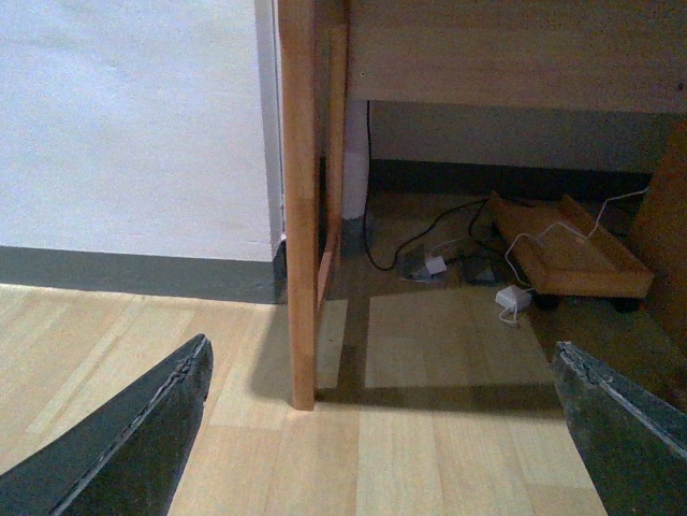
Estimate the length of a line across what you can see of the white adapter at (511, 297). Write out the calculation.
True size ≈ 6.6 cm
Edges: (499, 291), (526, 306)
Apparent size = sqrt((526 - 499)^2 + (306 - 291)^2) = 31 px
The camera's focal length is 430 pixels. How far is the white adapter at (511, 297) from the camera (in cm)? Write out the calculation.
Distance from the camera = focal length * true size / apparent size = 430 * 6.6 / 31 = 91.5 cm
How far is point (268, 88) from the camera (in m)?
0.751
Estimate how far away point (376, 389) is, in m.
0.751
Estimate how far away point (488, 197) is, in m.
1.381
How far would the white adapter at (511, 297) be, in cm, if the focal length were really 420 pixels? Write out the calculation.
Distance from the camera = focal length * true size / apparent size = 420 * 6.6 / 31 = 89.4 cm
